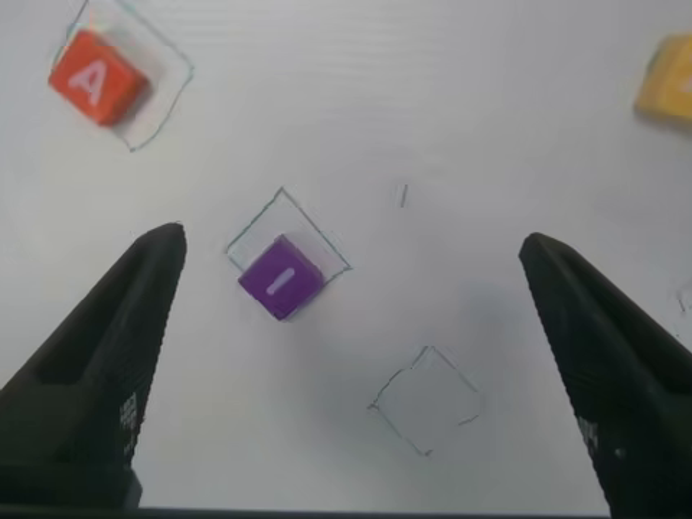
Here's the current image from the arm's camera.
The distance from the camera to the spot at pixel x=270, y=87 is 22 centimeters.
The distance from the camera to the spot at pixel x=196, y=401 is 26 centimeters.
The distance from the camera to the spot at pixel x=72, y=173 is 22 centimeters.
